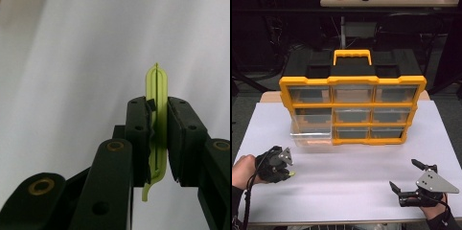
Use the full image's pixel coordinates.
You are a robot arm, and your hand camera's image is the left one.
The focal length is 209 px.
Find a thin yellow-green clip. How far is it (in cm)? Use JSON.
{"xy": [156, 125], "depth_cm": 10.0}
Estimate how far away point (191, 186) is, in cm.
8.4
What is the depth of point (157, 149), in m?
0.10
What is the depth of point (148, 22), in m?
0.16
